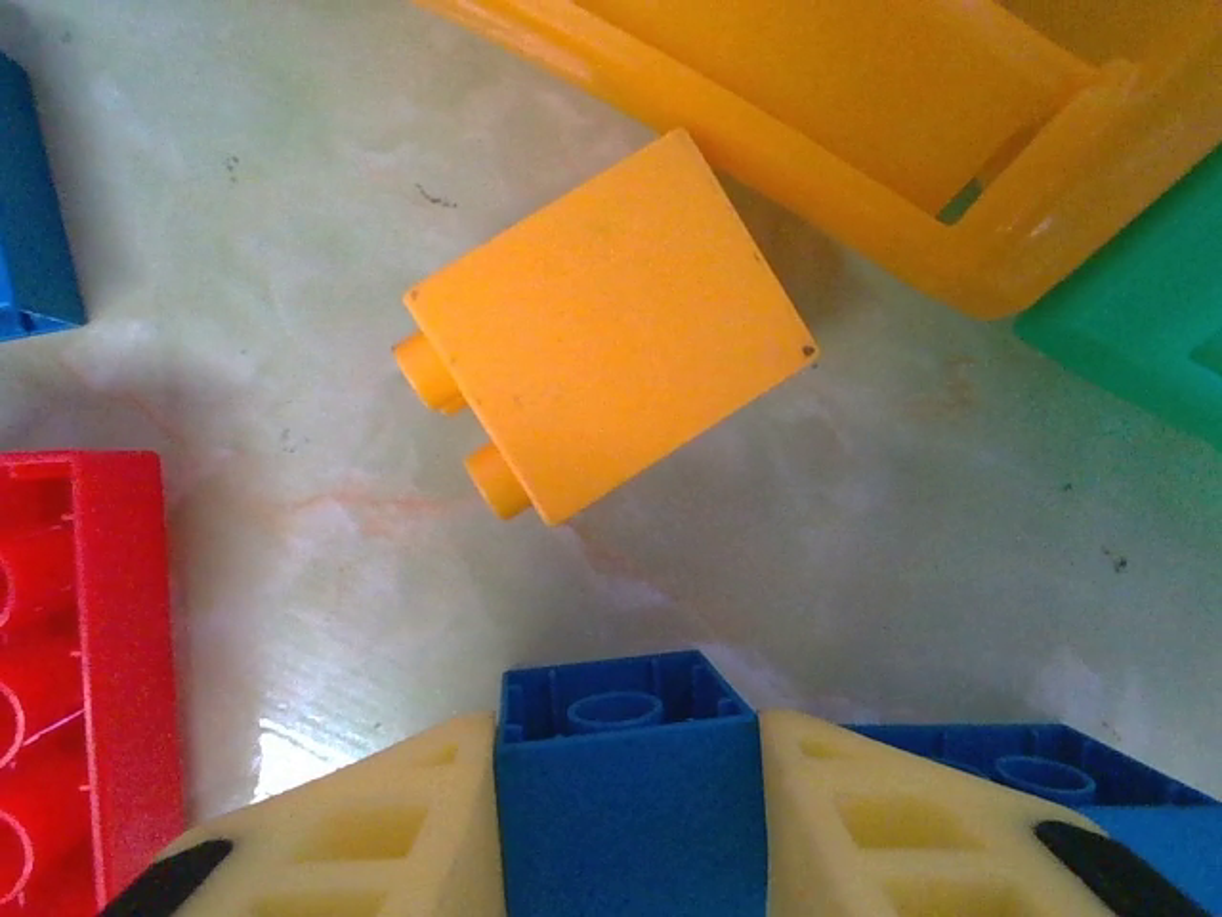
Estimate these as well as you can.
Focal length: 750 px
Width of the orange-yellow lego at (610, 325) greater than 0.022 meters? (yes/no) yes
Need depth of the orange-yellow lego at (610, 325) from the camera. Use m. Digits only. 0.085
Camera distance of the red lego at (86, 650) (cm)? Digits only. 8.7
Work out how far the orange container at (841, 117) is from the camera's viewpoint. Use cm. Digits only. 8.3
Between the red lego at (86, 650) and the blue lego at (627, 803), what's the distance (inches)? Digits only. 2.6
